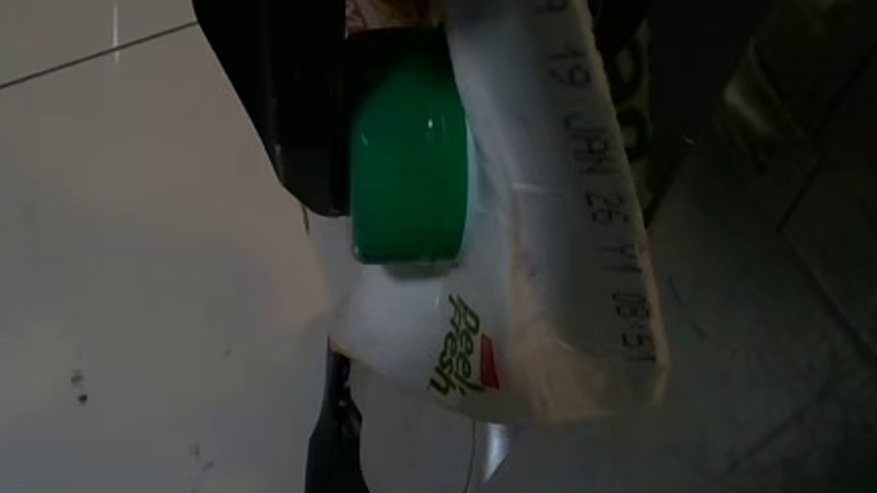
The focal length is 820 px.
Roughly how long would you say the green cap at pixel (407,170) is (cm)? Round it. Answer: 2 centimeters
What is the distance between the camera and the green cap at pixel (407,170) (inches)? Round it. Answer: 3 inches
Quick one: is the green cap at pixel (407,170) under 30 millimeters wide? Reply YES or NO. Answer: YES
